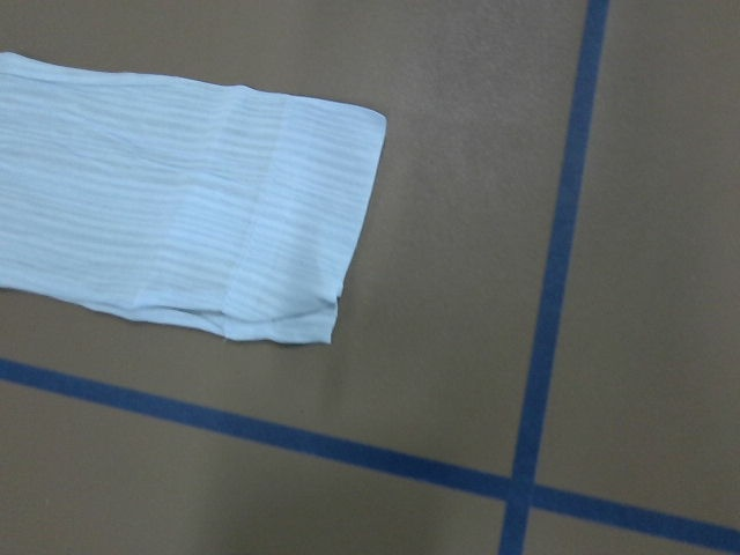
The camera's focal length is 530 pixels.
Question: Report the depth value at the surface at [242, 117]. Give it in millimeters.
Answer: Approximately 265 mm.

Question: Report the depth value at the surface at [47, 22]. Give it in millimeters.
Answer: Approximately 282 mm.

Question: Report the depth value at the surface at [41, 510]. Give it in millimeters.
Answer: Approximately 242 mm.

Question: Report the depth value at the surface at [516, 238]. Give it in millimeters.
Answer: Approximately 245 mm.

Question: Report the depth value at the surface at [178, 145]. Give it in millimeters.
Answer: Approximately 265 mm.

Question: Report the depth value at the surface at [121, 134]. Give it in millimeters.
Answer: Approximately 268 mm.

